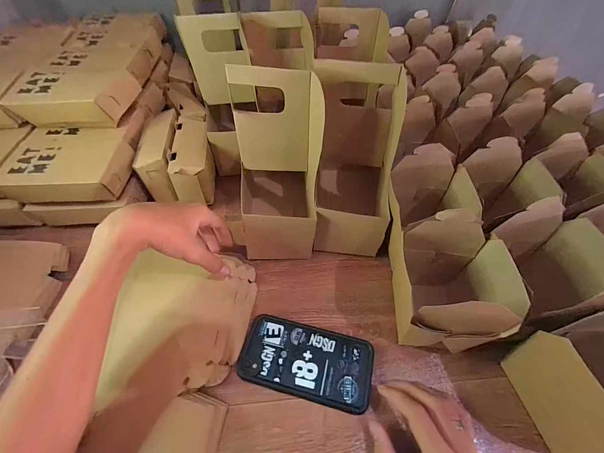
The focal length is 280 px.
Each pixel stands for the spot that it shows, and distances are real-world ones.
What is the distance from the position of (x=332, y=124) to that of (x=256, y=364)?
11.85 inches

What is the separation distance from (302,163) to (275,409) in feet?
0.97

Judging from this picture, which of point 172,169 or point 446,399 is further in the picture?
point 172,169

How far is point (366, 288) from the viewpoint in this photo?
1.242 feet

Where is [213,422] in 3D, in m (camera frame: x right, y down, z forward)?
(-0.090, 0.199, 0.287)

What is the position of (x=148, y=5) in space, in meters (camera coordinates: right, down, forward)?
(-0.338, -0.486, 0.621)

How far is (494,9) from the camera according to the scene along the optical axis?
681 millimetres

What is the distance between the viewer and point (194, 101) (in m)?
0.53

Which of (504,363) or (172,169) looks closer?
(504,363)

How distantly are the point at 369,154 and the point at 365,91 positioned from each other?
0.20 meters

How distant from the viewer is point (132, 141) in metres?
0.46

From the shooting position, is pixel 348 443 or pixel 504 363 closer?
pixel 348 443

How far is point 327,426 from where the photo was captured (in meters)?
0.29

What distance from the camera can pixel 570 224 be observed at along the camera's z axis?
0.30 meters

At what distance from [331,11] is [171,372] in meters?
0.53

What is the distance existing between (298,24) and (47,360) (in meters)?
0.49

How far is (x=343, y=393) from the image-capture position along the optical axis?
29.8 cm

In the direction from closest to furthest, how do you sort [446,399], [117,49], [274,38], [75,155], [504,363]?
1. [446,399]
2. [504,363]
3. [75,155]
4. [117,49]
5. [274,38]

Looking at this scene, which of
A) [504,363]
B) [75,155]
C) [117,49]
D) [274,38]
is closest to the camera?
[504,363]

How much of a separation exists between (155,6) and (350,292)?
2.421 ft

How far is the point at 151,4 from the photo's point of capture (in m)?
0.62

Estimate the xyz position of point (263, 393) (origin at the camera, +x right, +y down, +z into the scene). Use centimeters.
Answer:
(-4.2, 18.2, 30.8)

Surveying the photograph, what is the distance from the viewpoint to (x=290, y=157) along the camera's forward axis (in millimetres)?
388
